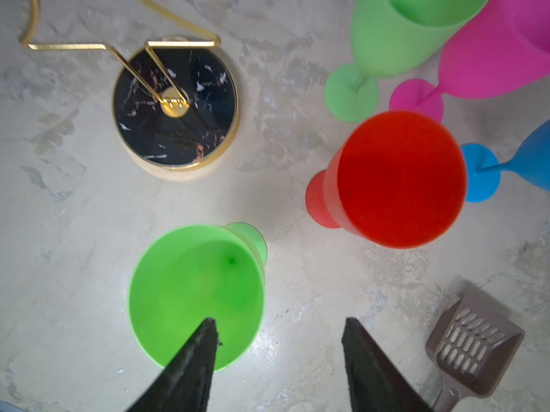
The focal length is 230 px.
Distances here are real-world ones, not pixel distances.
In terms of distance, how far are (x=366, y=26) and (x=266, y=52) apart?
0.178m

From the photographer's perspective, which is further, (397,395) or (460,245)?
(460,245)

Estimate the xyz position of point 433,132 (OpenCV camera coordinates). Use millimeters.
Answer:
(105, -45, 150)

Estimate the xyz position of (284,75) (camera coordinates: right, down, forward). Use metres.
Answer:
(0.014, -0.166, 0.313)

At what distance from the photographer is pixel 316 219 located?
30.5cm

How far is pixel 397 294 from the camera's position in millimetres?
306

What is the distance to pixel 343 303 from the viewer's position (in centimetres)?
30.6

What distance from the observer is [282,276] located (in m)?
0.306

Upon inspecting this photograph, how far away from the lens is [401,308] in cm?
30.6

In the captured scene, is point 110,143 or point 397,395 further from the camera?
point 110,143

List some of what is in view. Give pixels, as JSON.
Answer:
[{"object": "slightly blurred green wine glass", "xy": [197, 285]}, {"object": "red plastic wine glass", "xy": [400, 179]}]

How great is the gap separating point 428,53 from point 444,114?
0.606ft

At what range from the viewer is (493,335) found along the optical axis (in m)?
0.298

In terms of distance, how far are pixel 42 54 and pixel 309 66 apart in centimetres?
35.4

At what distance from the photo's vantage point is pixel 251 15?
315 mm

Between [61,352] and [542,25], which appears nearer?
[542,25]

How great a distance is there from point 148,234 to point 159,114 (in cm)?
14.3

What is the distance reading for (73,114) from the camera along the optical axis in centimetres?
31.0
